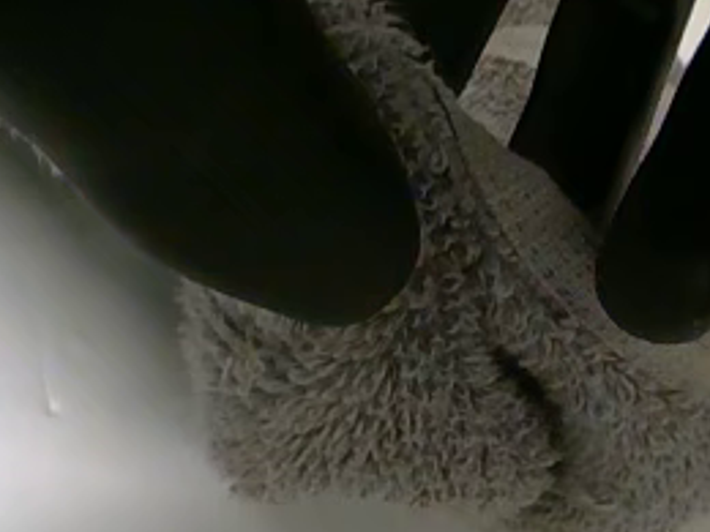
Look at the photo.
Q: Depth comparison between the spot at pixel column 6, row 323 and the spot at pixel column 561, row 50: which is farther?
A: the spot at pixel column 6, row 323
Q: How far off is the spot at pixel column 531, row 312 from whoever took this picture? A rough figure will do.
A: 137 mm
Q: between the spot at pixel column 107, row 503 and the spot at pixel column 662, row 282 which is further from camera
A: the spot at pixel column 107, row 503
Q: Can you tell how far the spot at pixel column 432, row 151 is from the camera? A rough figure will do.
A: 125 mm
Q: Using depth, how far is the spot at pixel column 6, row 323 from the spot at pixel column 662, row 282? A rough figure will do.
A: 126 mm
